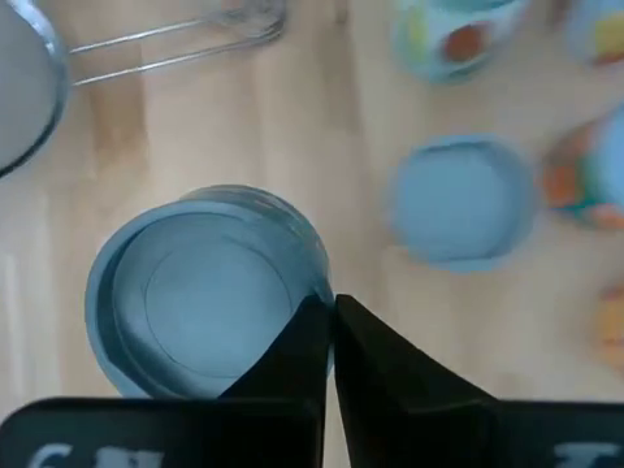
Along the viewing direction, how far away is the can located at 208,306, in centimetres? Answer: That's 11.7 centimetres.
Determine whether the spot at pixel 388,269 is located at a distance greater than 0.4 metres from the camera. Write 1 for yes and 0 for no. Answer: 0
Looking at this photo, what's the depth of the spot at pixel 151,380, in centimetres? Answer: I'd estimate 11.8 centimetres.
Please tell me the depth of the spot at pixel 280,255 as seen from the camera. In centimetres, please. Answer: Its depth is about 11.0 centimetres.
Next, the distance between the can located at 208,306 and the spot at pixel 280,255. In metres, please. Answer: It's about 0.026 metres.
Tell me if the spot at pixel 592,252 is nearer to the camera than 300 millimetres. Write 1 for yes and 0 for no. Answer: 1
